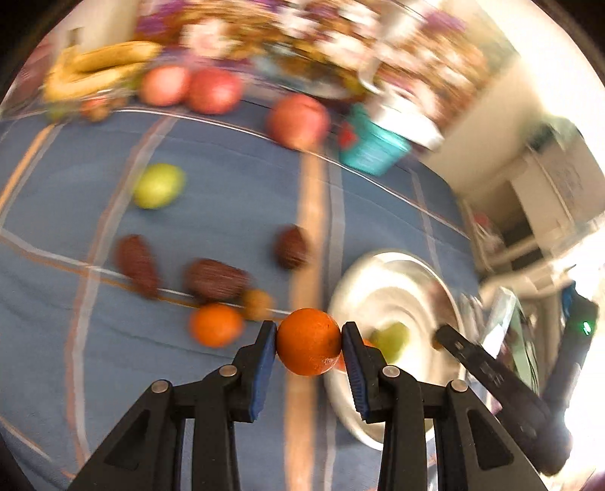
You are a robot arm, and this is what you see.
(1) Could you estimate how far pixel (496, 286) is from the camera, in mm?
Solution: 384 mm.
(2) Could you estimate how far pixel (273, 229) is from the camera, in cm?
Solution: 22.9 cm.
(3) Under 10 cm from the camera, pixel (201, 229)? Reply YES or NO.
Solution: NO.
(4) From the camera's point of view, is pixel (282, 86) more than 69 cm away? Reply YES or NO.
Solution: NO.
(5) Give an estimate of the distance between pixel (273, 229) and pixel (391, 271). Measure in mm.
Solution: 148 mm.
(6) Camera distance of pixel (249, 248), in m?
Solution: 0.213 m.
